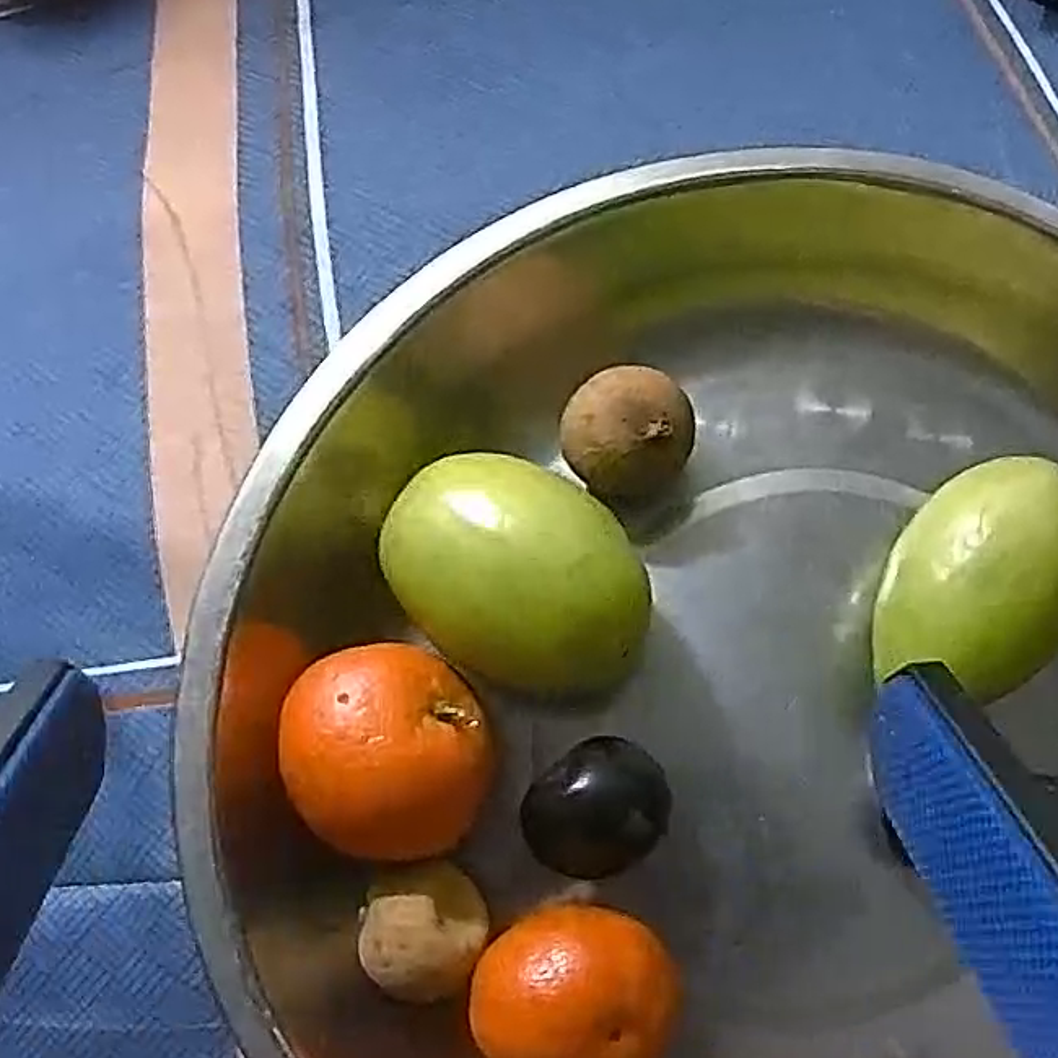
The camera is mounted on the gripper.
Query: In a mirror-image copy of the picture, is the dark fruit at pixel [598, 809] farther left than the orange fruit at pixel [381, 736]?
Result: Yes
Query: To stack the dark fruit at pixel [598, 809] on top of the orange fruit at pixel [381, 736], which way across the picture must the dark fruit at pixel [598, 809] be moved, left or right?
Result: Left
